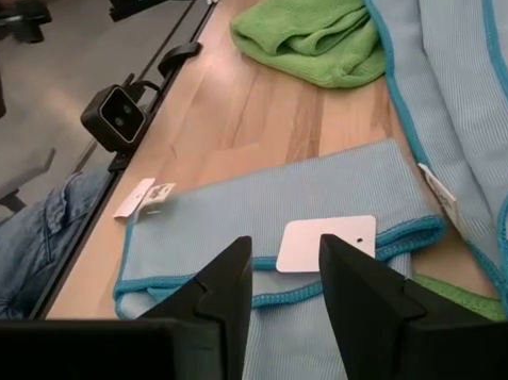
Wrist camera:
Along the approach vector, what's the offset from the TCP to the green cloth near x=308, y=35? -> About 24.7cm.
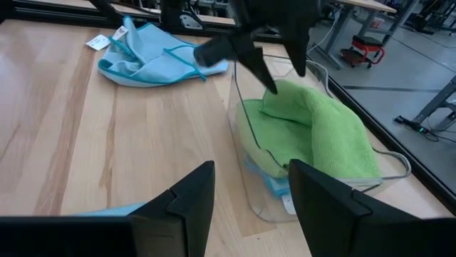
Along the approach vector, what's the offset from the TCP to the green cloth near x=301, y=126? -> About 23.3cm.
